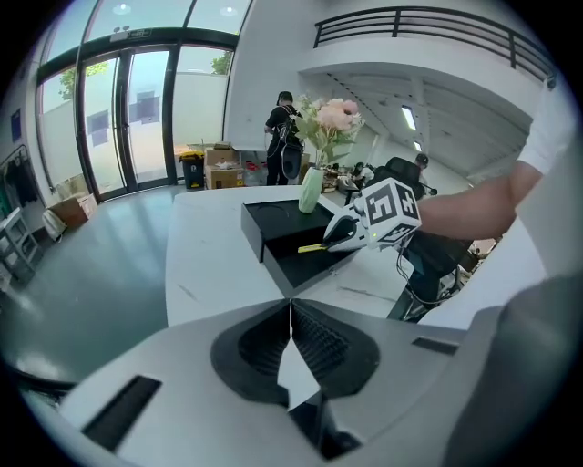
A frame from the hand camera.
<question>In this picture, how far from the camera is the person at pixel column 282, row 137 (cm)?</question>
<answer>Maybe 159.8cm.</answer>
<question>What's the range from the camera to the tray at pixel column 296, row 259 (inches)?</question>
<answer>The tray at pixel column 296, row 259 sits about 13.1in away.</answer>
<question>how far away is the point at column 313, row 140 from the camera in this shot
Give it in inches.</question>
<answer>Its depth is about 11.8in.</answer>
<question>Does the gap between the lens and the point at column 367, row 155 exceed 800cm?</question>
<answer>no</answer>
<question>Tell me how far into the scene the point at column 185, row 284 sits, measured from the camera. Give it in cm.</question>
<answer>Around 22.3cm.</answer>
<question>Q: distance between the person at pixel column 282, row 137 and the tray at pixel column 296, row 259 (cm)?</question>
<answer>Just about 182.5cm.</answer>
